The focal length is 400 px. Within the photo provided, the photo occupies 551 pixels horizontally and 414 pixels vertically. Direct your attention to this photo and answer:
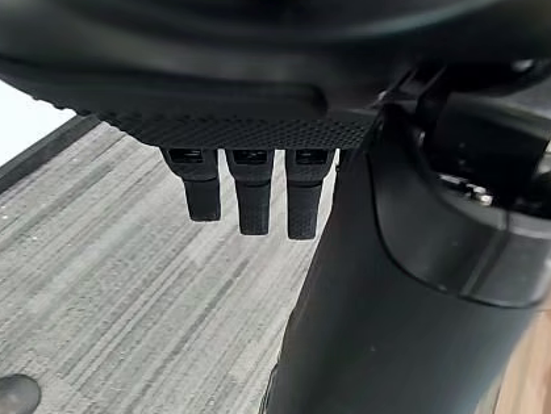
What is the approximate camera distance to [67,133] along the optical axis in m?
0.63

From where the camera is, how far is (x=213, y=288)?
677 mm

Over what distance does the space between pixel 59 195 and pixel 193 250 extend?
21.5 cm

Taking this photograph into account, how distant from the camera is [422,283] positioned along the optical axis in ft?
0.17

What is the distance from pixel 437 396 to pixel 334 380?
16mm

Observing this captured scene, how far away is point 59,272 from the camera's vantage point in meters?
0.57

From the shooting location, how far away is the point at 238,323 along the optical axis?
684mm

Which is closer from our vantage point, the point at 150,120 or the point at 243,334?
the point at 150,120

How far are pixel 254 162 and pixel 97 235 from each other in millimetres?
542

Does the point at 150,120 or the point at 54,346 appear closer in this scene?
the point at 150,120

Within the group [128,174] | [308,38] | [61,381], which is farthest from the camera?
[128,174]

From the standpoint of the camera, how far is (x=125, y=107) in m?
0.06

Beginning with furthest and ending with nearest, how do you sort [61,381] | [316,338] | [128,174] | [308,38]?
[128,174] → [61,381] → [316,338] → [308,38]

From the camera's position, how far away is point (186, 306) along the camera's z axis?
2.121 ft

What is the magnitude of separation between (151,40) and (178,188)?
2.164ft

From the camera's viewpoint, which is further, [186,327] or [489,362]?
[186,327]

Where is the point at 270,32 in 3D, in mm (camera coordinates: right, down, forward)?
(-1, -21, 48)

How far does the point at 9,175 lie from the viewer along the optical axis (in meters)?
0.58

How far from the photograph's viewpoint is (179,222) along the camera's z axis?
0.68 meters

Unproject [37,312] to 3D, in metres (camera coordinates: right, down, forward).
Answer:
(-0.322, 0.143, 0.548)

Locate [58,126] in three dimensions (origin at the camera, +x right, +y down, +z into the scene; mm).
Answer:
(-331, -122, 627)

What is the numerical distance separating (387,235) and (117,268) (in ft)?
2.03

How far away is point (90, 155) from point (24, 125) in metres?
0.09
